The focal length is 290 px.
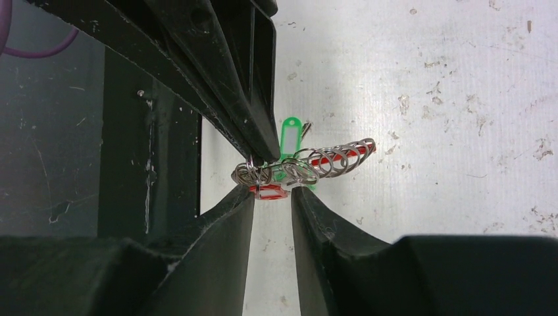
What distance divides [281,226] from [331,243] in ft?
0.81

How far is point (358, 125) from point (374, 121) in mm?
17

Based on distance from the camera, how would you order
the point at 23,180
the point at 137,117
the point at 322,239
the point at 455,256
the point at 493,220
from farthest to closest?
1. the point at 23,180
2. the point at 137,117
3. the point at 493,220
4. the point at 322,239
5. the point at 455,256

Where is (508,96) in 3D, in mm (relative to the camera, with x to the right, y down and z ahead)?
(229, -60, 279)

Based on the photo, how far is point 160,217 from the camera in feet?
1.12

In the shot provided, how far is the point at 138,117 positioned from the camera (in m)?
0.35

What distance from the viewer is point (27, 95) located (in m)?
0.39

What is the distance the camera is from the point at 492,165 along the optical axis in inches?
10.91

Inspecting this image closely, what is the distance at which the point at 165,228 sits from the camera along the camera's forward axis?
0.34 meters

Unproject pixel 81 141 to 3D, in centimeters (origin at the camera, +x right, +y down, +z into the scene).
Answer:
(-25.6, -2.0, 37.0)

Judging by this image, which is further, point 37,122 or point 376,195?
point 37,122

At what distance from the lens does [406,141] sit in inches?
11.58

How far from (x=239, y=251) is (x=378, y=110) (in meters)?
0.25

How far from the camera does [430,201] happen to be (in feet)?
0.94

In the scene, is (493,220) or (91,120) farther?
(91,120)

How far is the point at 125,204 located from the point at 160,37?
11.58 inches

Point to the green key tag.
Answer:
[289,134]

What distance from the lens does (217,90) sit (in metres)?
0.13
